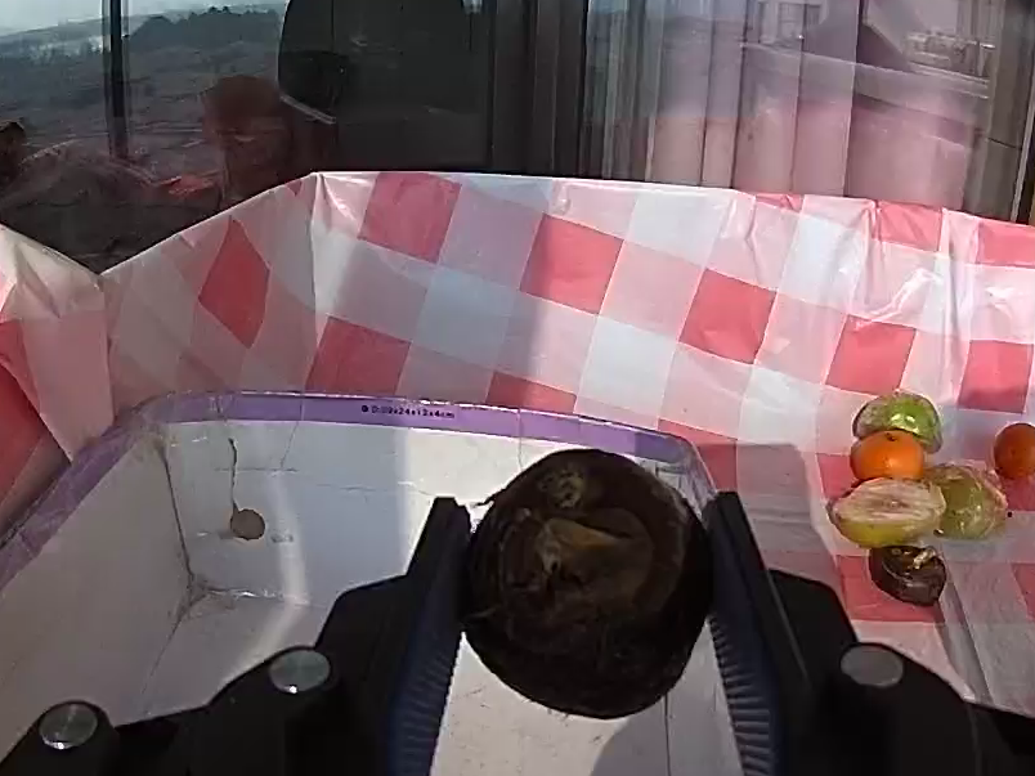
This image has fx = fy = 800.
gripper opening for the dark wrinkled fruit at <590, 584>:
3.4cm.
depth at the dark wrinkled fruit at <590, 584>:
10.3cm.
